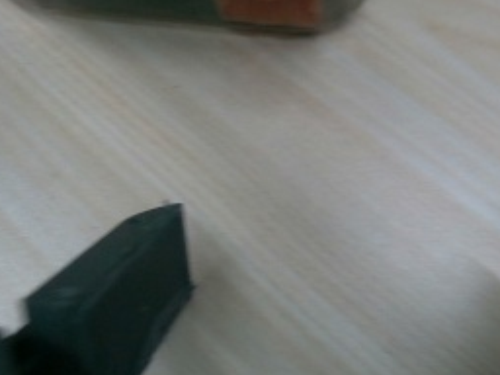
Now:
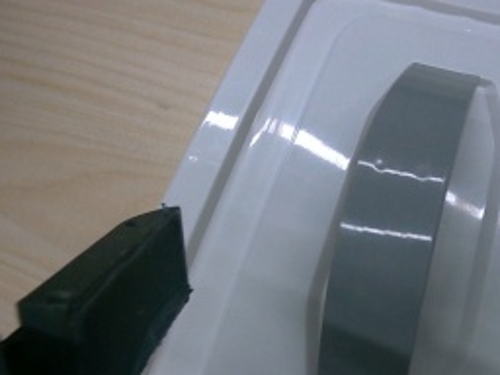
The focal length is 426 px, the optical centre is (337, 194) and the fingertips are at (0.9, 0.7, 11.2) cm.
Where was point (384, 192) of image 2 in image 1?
out of view
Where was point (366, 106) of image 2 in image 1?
out of view
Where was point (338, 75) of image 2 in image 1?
out of view
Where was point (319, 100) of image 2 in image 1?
out of view
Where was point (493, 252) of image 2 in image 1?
out of view
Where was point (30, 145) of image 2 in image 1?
[476, 3]
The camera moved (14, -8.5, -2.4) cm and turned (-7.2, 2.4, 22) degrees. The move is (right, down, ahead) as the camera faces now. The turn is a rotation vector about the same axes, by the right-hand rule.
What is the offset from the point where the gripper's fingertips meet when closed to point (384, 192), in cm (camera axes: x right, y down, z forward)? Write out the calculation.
In image 1: out of view, so can't triangulate
Depth ~ 11.4 cm
Right of the camera = (x - centre x) * depth / focal length = (384 - 337) * 11.4 / 426 = 1.3 cm
Down from the camera = (y - centre y) * depth / focal length = (192 - 194) * 11.4 / 426 = -0.1 cm
Offset = (right, down, depth) - fingertips = (1.3, -0.1, 11.4) - (0.9, 0.7, 11.2) = (0.4, -0.8, 0.2) cm
Is that point where the fingertips would close? yes
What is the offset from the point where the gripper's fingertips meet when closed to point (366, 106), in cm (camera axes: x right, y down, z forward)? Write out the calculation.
In image 1: out of view, so can't triangulate
Depth ~ 16.7 cm
Right of the camera = (x - centre x) * depth / focal length = (366 - 337) * 16.7 / 426 = 1.1 cm
Down from the camera = (y - centre y) * depth / focal length = (106 - 194) * 16.7 / 426 = -3.4 cm
Offset = (right, down, depth) - fingertips = (1.1, -3.4, 16.7) - (0.9, 0.7, 11.2) = (0.2, -4.1, 5.5) cm
Is that point where the fingertips would close? no
